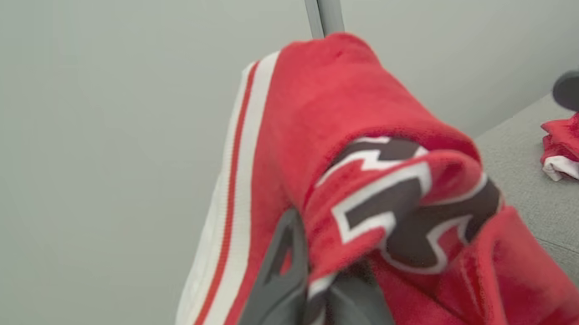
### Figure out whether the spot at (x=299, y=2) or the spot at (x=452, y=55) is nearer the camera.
the spot at (x=299, y=2)

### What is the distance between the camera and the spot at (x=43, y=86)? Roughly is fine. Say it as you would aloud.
fifty-six centimetres

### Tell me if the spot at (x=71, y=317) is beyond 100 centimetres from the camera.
no

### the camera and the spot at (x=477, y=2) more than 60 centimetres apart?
yes

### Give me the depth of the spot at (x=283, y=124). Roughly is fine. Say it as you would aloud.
eleven centimetres

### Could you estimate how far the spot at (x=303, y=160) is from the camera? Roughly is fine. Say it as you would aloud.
ten centimetres

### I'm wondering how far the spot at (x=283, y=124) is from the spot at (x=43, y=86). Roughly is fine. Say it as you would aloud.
fifty-five centimetres

